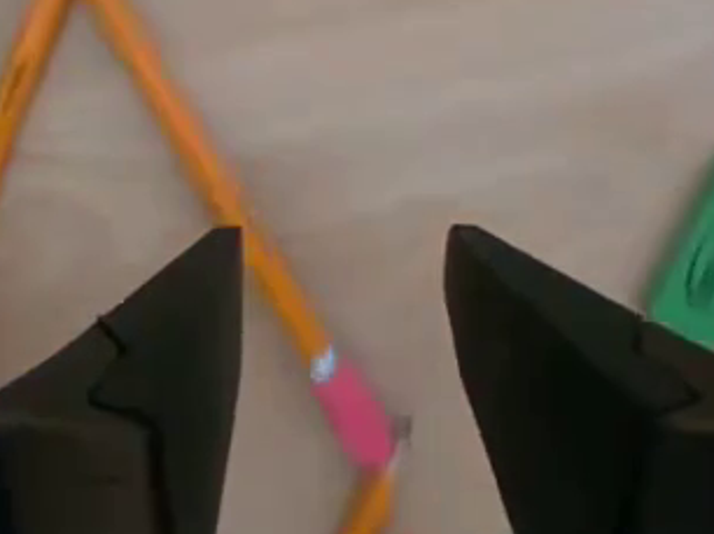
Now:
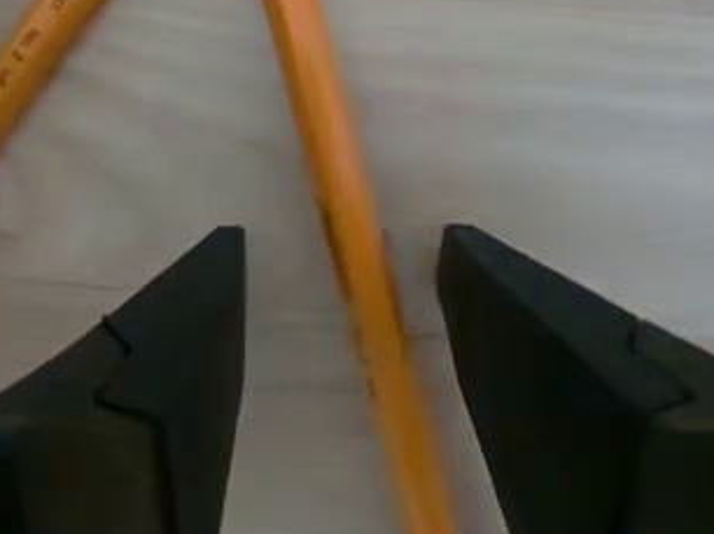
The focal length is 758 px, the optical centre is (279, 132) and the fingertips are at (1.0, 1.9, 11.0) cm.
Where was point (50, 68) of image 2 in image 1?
[8, 153]
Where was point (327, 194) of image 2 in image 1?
[203, 183]
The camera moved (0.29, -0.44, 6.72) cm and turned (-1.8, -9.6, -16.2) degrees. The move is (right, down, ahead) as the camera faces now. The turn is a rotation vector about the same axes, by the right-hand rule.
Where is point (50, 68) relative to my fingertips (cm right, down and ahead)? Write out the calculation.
In image 1: (8, 153)
Lens distortion: small
With the camera's turn undone = (8, 153) rotated by (1.8, 9.6, 16.2) degrees = (150, 73)
Parallax in x = 150 - 50 = 100 px
Pixels from centre = 150 - 279 = -129 px
Depth = (focal length * move right - pixels from centre * move ahead) / parallax = (758 * 0.29 - (-129) * 6.72) / 100 = (219.82 - (-866.88)) / 100 = 1086.7 / 100 = 10.9 cm
Right of the camera = (x - centre x) * depth / focal length = (50 - 279) * 10.9 / 758 = -3.3 cm
Down from the camera = (y - centre y) * depth / focal length = (68 - 132) * 10.9 / 758 = -0.9 cm
Offset = (right, down, depth) - fingertips = (-3.3, -0.9, 10.9) - (1.0, 1.9, 11.0) = (-4.3, -2.8, -0.1) cm
Between the fingers? no
